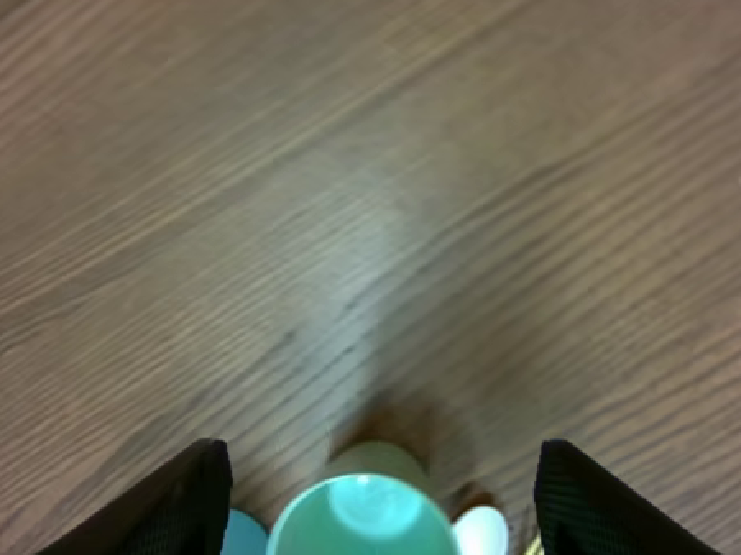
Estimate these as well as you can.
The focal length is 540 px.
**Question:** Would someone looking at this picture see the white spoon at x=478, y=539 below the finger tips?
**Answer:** yes

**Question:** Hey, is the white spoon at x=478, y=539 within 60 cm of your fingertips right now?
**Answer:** yes

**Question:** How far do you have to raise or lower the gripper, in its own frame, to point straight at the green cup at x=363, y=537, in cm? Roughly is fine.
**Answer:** 18 down

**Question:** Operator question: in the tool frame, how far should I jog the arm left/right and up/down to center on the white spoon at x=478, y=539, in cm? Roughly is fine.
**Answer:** 6 right, 17 down

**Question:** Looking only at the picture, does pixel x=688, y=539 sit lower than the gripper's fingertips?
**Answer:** yes

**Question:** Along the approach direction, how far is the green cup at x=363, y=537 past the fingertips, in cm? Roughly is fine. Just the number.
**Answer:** 13

